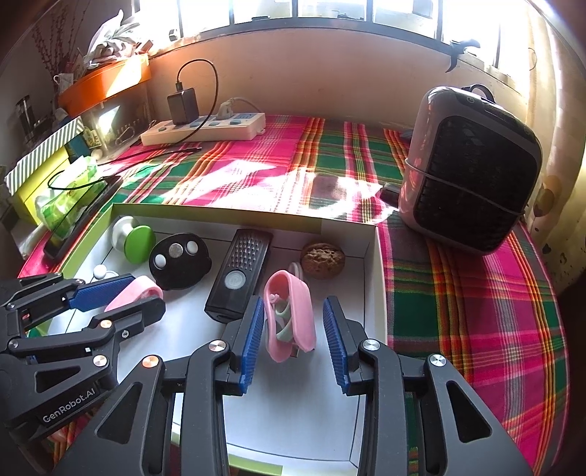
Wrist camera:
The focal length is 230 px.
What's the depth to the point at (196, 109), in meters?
0.354 m

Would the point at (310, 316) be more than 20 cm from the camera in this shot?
No

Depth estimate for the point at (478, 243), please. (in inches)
5.8 in

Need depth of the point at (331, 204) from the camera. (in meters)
0.214 m

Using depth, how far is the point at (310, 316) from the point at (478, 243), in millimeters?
160 mm

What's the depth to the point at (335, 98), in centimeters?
38.2 cm

